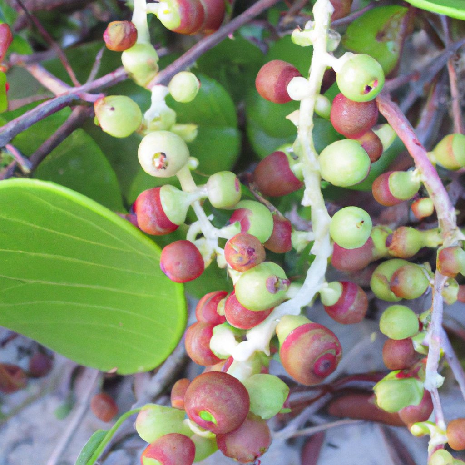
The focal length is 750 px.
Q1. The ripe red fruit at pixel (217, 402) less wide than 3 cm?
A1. Yes.

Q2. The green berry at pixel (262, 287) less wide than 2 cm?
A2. Yes.

